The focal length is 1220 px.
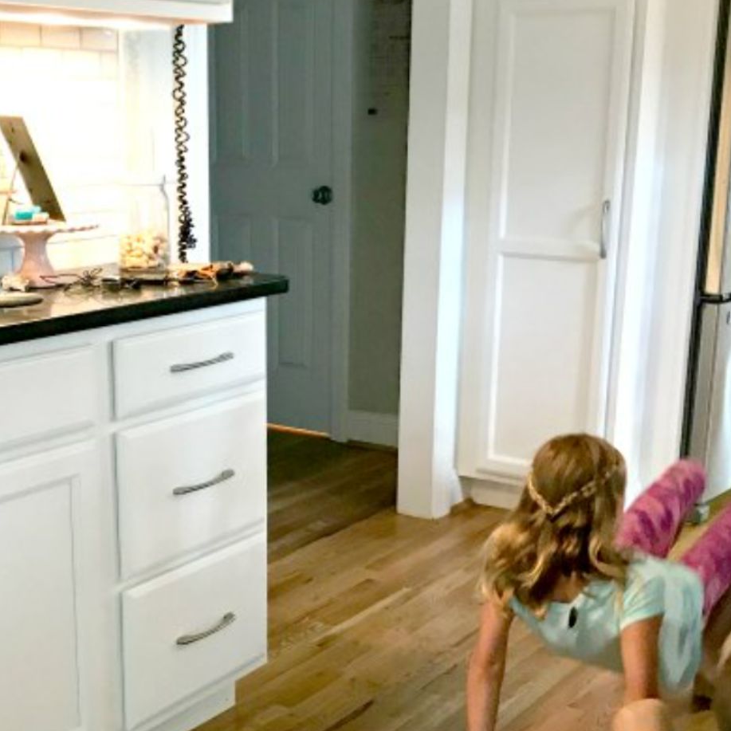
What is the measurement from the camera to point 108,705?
2.24m

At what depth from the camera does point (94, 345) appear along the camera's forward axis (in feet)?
6.89

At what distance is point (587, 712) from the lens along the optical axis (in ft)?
8.64

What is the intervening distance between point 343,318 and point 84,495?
269 centimetres

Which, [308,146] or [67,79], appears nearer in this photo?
[67,79]

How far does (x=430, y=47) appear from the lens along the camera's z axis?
361 cm

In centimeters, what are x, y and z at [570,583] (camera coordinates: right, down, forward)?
(36, 39, 214)

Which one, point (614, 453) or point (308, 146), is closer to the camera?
point (614, 453)

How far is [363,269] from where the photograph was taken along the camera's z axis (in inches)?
185

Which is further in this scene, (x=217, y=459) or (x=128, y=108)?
(x=128, y=108)

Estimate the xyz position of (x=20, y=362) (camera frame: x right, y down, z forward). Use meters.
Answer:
(-0.55, 0.00, 1.97)

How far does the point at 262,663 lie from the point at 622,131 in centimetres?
185

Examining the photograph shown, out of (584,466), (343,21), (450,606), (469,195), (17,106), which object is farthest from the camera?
(343,21)

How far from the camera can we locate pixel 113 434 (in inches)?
85.1

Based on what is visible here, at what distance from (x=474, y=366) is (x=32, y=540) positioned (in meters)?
2.06

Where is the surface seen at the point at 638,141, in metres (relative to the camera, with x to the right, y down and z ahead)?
(0.79, -0.65, 3.51)

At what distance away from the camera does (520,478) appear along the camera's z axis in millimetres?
3864

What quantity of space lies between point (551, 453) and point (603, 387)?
160 centimetres

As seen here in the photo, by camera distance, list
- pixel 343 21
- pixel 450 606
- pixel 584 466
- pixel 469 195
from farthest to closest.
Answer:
pixel 343 21, pixel 469 195, pixel 450 606, pixel 584 466

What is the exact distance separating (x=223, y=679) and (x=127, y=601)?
1.25 ft

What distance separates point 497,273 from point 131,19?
1.53 metres

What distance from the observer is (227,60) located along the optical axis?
4830 millimetres

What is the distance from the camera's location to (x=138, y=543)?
224 cm
